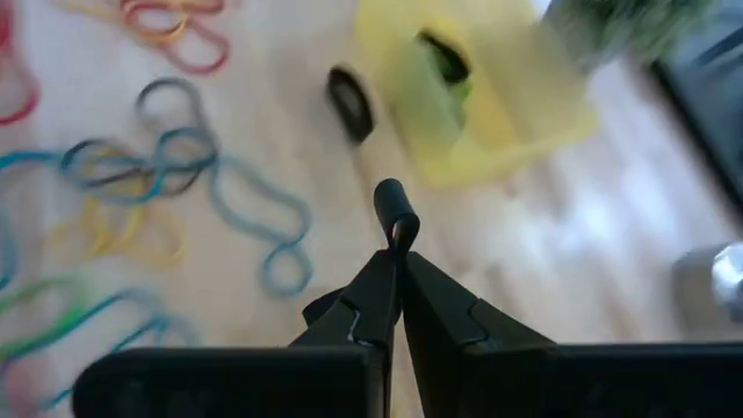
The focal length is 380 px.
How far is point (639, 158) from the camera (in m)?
0.380
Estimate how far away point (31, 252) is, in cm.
18.6
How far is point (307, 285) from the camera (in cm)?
22.5
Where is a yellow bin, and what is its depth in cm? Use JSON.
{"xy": [476, 135], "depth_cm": 31.4}
